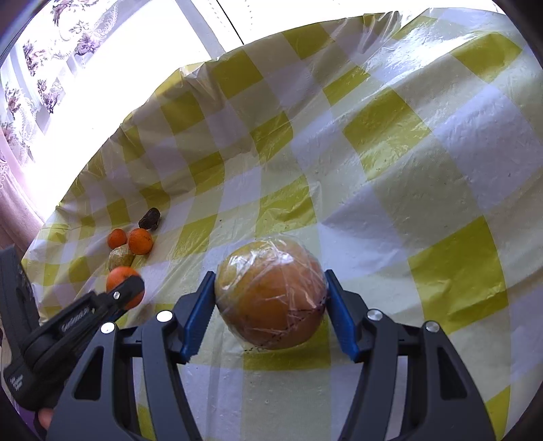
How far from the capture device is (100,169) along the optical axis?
0.30m

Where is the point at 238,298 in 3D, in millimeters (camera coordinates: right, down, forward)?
(-15, 34, 90)

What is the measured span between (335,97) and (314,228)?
0.465ft

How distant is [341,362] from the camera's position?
94 millimetres

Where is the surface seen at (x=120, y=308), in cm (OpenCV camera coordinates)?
(-12.9, 7.3, 13.5)

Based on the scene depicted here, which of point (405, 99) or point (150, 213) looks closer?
point (405, 99)

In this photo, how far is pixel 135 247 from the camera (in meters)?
0.24

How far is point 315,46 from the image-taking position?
19.7 centimetres

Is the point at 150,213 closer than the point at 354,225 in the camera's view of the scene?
No

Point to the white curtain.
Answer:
(37,64)

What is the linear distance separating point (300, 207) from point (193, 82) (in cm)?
24.2

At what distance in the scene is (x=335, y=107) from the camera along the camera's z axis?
0.18 m

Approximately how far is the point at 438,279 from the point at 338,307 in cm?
6.7

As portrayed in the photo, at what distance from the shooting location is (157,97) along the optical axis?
9.78 inches

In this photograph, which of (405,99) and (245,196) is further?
(245,196)

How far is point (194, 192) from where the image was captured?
0.30 metres

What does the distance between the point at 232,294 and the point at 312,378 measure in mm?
69

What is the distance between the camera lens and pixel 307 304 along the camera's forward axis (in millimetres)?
89
